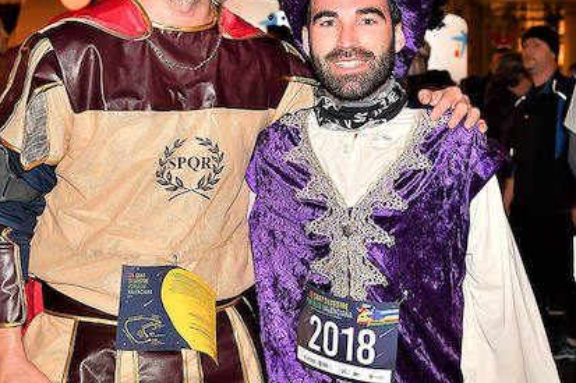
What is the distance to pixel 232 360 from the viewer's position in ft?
10.5

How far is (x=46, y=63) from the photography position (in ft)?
9.92

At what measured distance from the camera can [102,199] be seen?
3070 millimetres

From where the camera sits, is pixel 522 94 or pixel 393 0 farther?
pixel 522 94

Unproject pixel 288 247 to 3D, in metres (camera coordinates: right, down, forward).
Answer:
(0.00, 0.15, 3.15)

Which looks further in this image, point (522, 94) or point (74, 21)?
point (522, 94)

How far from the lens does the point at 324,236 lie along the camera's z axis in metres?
3.07

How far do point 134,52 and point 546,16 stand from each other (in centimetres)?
3676

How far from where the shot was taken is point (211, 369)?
3.16 meters

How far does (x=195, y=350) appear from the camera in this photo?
122 inches

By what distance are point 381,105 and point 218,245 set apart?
59cm

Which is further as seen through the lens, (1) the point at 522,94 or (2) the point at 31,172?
(1) the point at 522,94

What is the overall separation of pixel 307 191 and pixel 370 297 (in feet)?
1.06

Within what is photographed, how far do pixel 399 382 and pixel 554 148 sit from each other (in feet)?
18.0

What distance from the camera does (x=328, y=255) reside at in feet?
10.1

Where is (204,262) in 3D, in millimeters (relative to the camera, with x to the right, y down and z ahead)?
(-225, 191, 3155)

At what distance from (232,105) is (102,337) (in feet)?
2.34

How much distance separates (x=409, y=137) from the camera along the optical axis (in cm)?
308

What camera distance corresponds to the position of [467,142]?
3056 mm

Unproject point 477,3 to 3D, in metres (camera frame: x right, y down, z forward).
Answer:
(5.90, -5.86, 36.39)

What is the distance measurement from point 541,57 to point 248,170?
17.7 ft
